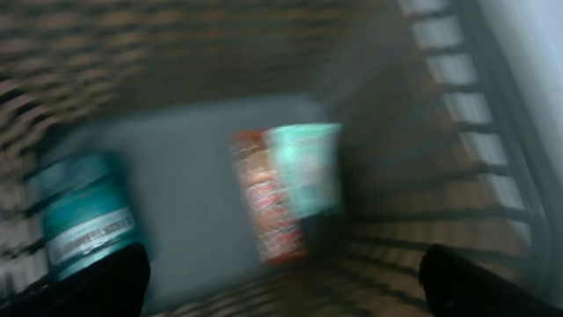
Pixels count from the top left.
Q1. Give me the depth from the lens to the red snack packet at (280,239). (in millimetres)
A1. Roughly 354 millimetres

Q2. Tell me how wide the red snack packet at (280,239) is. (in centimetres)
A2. Roughly 5.0 centimetres

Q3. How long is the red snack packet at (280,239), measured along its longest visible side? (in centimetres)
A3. Roughly 17.4 centimetres

